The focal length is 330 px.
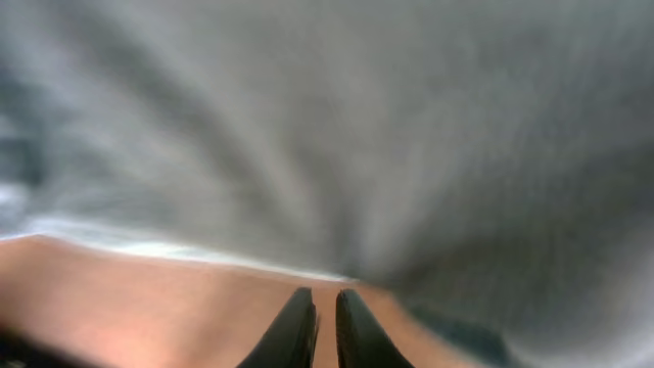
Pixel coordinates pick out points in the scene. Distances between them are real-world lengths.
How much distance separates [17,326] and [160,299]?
0.760ft

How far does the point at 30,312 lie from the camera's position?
0.267 meters

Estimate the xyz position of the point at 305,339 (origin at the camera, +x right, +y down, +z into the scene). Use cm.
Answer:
(-0.4, 3.5, 7.4)

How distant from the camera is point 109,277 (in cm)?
18.7

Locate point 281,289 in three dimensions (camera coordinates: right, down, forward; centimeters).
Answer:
(-1.9, 4.9, 15.2)

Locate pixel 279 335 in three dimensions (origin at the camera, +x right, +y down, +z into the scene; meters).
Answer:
(-0.009, 0.030, 0.065)

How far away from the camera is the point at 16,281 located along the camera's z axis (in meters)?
0.240

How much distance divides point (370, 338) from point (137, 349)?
0.236 metres

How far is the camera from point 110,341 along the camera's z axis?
0.242 m

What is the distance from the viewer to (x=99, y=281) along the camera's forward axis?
0.194 metres

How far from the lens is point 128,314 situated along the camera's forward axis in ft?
0.672

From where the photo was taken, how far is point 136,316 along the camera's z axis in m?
0.203

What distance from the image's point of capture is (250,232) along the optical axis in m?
0.157

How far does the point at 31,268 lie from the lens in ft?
0.715

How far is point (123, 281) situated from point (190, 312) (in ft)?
0.144
